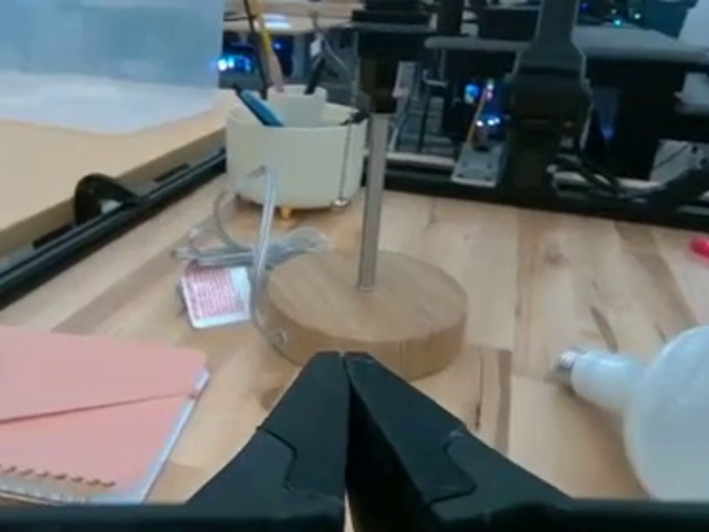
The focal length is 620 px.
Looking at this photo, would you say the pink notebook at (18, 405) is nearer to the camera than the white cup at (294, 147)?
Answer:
yep
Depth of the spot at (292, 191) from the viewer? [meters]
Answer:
0.611 meters
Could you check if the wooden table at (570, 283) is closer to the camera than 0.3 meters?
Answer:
nope
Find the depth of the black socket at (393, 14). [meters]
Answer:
0.360 meters
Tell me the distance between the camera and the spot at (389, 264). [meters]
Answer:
0.480 meters
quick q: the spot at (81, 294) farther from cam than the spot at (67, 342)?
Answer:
yep
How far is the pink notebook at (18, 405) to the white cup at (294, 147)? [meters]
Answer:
0.354 meters
